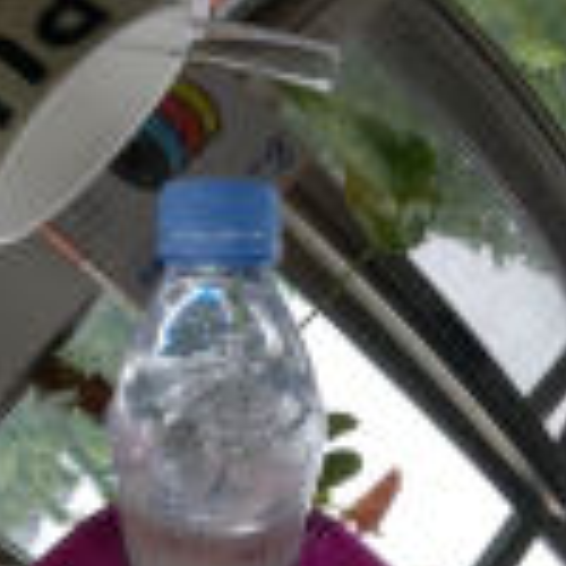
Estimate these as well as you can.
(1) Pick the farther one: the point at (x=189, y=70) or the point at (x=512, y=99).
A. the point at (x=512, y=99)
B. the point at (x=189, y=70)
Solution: A
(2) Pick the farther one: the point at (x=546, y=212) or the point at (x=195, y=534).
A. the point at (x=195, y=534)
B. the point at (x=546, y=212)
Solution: B
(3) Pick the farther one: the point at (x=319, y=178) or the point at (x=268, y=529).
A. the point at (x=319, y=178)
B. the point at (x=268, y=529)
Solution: A
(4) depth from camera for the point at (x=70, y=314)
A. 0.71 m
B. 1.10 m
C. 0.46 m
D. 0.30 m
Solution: D
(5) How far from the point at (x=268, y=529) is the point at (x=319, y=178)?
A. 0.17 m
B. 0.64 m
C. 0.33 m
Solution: B
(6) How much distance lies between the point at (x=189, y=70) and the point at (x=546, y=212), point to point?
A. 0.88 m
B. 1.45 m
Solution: A
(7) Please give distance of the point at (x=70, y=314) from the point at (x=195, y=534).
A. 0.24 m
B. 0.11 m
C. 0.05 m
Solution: A
